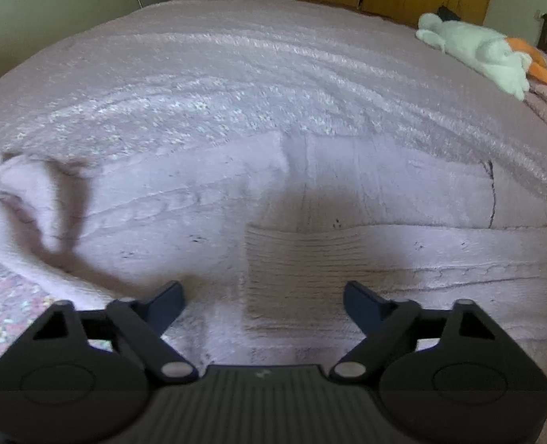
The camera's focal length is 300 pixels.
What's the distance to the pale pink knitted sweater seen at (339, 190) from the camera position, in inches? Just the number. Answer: 9.4
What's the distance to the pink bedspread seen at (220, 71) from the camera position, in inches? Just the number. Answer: 14.4
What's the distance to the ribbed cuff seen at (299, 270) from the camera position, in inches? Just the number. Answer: 7.3
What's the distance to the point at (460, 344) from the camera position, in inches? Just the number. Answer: 2.5
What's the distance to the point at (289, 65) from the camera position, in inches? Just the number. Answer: 16.2
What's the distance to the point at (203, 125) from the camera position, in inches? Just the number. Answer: 10.9
